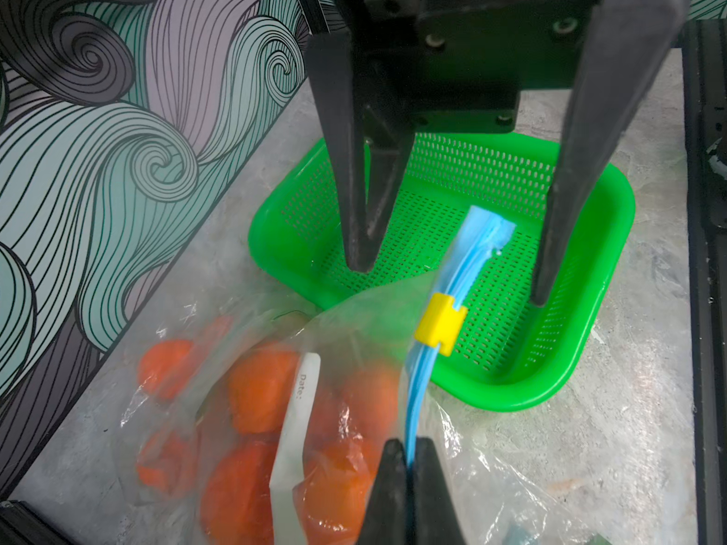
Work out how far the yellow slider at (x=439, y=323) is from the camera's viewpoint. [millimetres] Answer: About 81mm
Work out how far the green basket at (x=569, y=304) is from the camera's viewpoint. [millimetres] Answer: About 270mm
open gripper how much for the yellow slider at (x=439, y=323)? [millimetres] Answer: About 11mm
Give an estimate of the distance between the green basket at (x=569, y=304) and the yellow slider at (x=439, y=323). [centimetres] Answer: About 23.2cm
